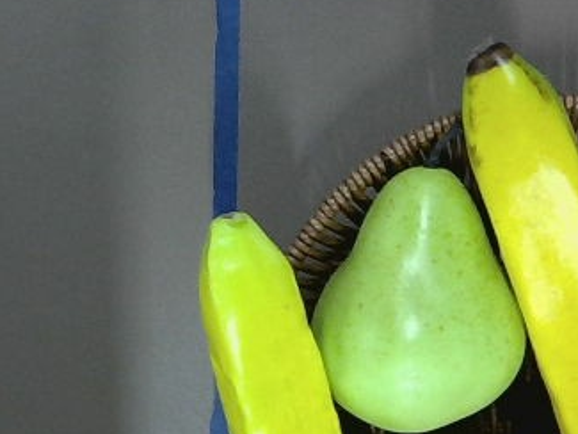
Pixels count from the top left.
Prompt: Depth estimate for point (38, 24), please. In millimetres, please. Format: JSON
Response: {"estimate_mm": 330}

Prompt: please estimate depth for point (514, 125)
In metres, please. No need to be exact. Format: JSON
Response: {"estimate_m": 0.27}

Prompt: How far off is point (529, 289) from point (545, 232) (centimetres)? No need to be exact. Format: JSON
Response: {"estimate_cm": 2}

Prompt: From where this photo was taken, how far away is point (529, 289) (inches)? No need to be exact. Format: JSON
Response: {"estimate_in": 11}

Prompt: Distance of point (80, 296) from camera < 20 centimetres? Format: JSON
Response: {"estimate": false}

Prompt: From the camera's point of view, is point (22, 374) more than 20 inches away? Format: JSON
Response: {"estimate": false}

